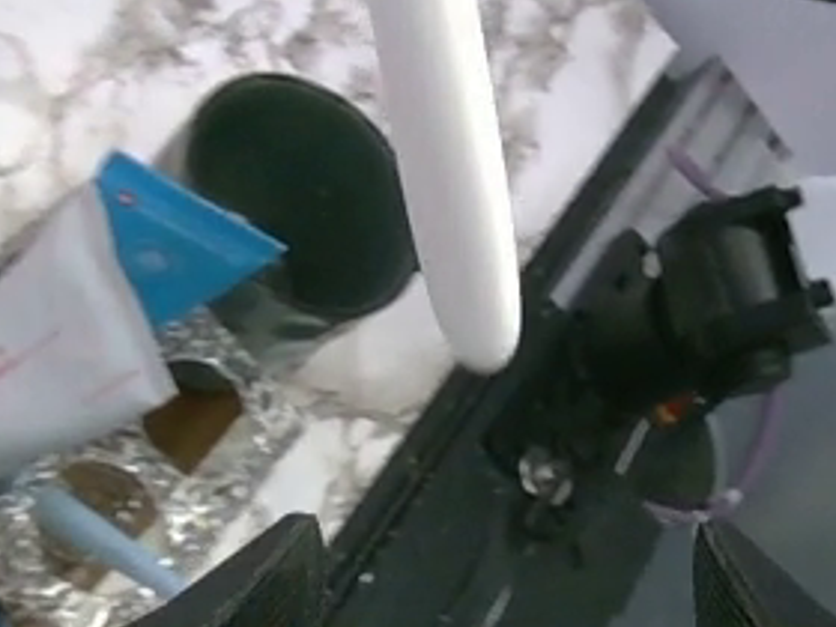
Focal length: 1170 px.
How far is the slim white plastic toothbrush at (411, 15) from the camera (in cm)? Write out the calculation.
Actual size ~ 1.1 cm
Edge pixels: (373, 22), (476, 4)
Size in the image = sqrt((476 - 373)**2 + (22 - 4)**2) = 105 px
Depth = focal length * actual size / size in the image = 1170 * 1.1 / 105 = 12.3 cm
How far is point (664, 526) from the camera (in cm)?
63.7
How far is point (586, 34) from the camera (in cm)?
74.6
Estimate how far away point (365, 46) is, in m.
0.60
